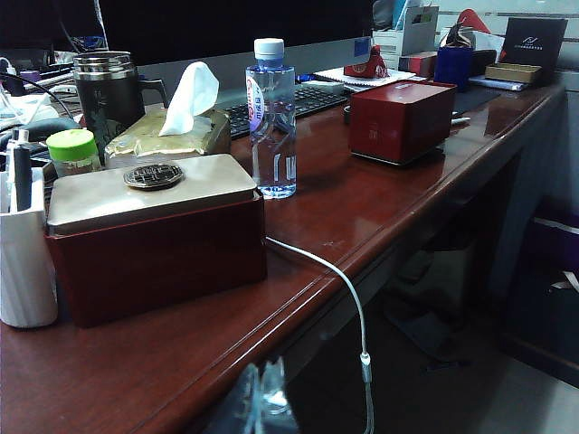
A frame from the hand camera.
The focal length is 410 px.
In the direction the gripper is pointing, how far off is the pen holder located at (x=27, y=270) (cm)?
Around 16.4 cm forward.
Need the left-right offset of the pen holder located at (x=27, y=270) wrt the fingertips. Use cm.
Probably 18.5 cm left.
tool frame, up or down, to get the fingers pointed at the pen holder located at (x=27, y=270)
Go down.
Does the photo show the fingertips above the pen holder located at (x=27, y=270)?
No.
